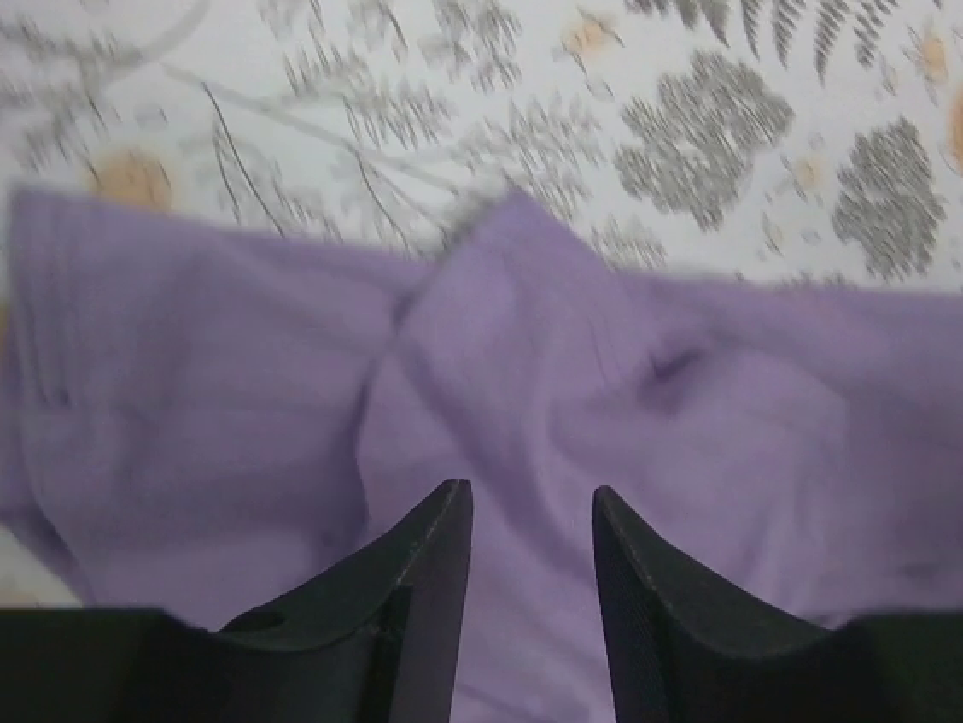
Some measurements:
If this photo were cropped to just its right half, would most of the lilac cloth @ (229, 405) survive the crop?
no
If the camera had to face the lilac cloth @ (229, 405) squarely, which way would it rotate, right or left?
left
